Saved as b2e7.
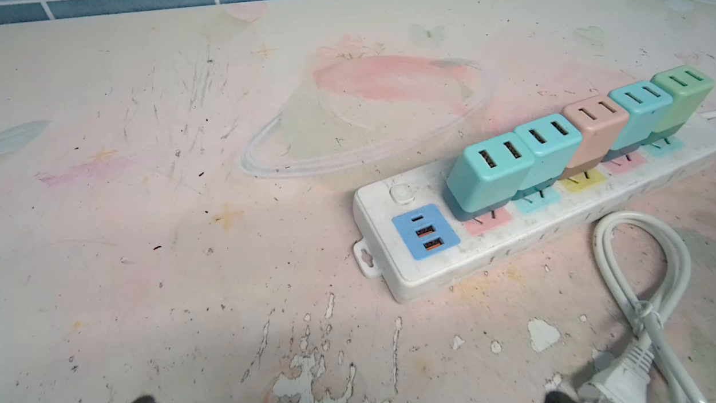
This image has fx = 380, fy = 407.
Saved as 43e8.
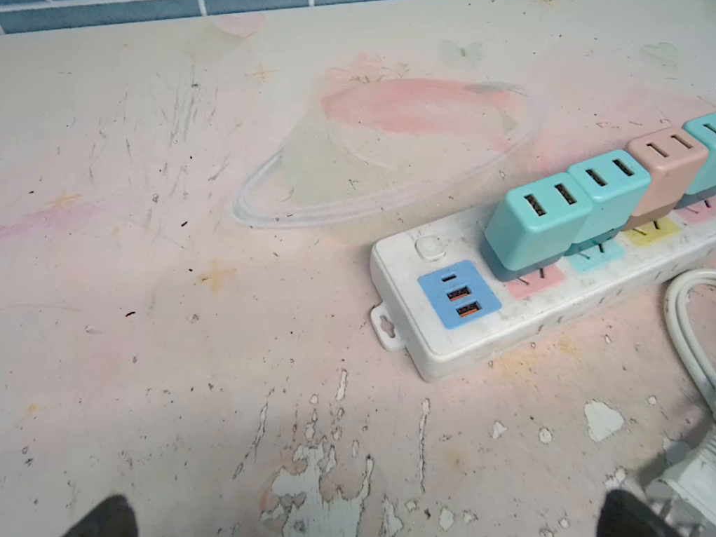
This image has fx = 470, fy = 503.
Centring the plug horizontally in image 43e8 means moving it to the left.
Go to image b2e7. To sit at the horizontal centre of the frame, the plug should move left.
